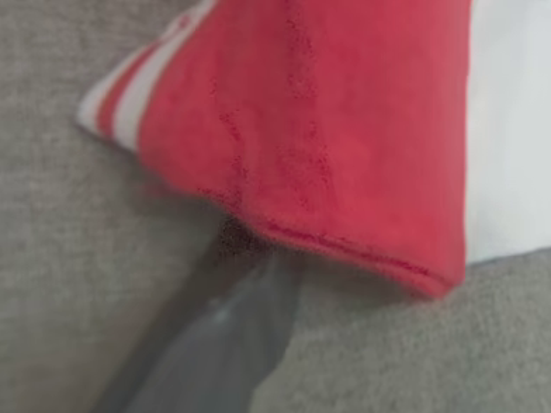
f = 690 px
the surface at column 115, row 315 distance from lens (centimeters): 10.4
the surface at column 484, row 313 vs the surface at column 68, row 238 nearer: surface at column 68, row 238
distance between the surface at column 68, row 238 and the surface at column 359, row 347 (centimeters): 4.6
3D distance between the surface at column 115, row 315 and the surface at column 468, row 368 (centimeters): 5.8
